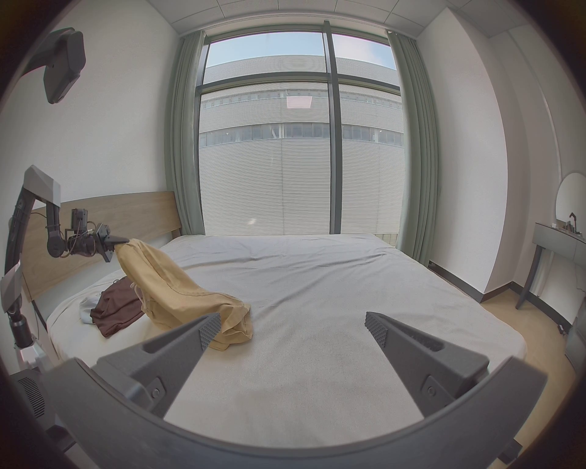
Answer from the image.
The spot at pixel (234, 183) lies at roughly 4.9 feet from the camera.
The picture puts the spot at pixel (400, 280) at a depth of 2.1 feet.
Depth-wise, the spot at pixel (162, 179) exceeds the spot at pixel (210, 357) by 3.2 feet.
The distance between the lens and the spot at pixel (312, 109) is 4.4 feet.
